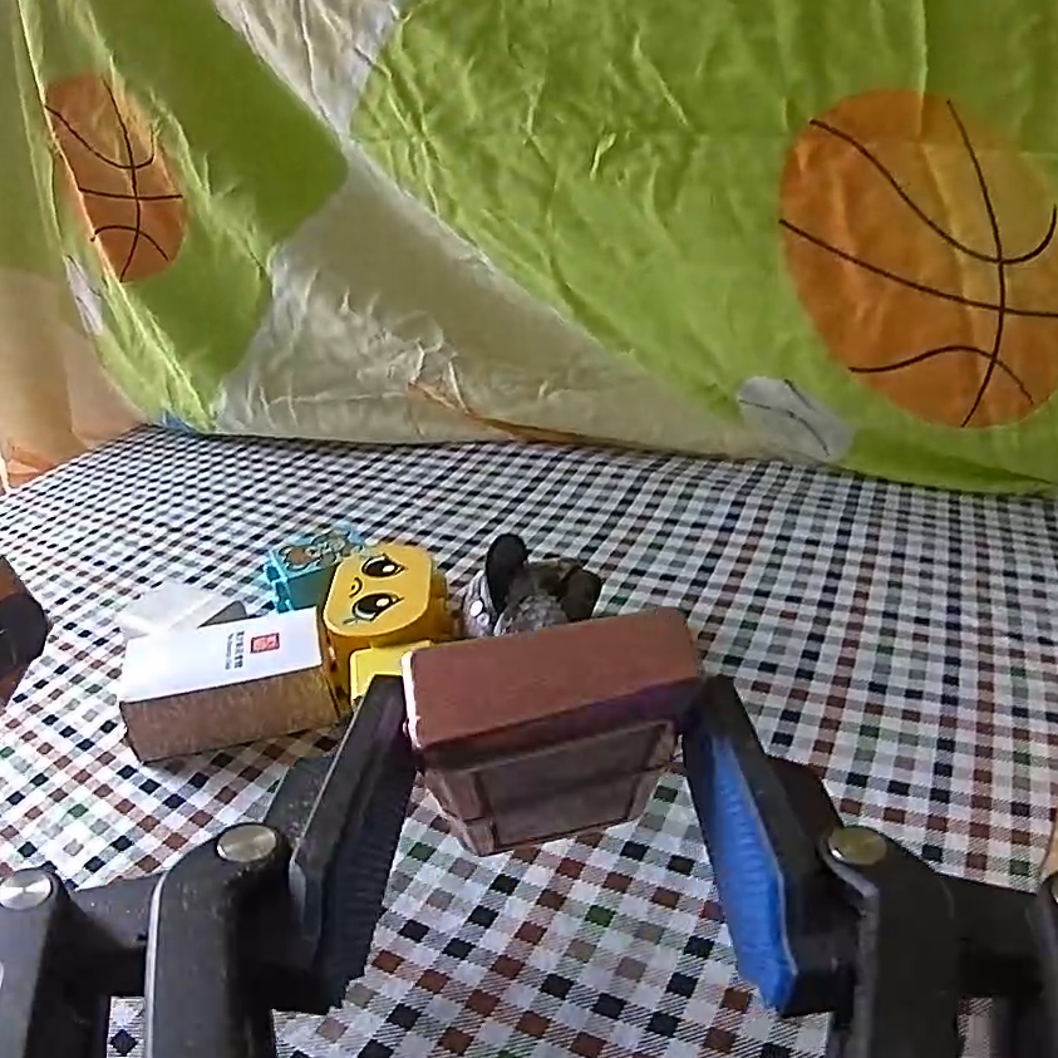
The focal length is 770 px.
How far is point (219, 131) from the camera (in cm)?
42.3
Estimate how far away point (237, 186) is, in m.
0.433
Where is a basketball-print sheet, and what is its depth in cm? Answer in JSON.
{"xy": [987, 59], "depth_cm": 26.6}
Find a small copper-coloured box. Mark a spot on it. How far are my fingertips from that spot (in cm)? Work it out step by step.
Where the fingertips would meet: pixel (552, 709), depth ≈ 12.9 cm
Small copper-coloured box: pixel (547, 733), depth ≈ 10.0 cm
Forward = object depth - fingertip depth = 10.0 - 12.9 = -2.9 cm
Right of the fingertips ≈ -0.1 cm
Down from the fingertips ≈ -0.5 cm
Distance = √(forward² + right² + down²) = √((-2.9)² + (-0.1)² + (-0.5)²) = 2.9 cm
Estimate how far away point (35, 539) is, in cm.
40.5
